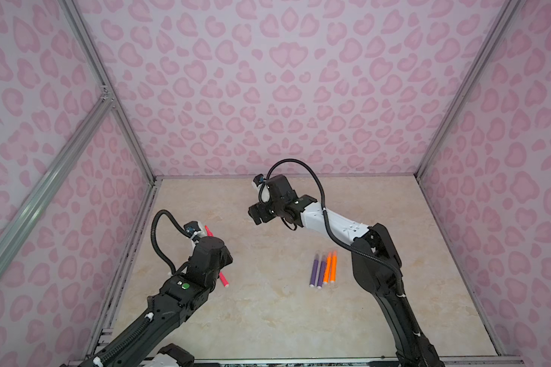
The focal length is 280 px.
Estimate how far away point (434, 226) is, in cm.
107.2
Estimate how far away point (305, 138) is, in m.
1.123
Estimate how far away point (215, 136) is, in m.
1.108
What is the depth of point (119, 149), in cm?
103.5
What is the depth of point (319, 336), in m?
0.822
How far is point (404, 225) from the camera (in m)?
1.072
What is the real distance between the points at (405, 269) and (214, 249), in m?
0.682
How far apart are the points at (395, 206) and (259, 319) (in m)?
0.690
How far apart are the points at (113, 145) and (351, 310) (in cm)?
98.1
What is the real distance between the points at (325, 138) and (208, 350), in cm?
84.8
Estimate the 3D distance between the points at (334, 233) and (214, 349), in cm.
48.8
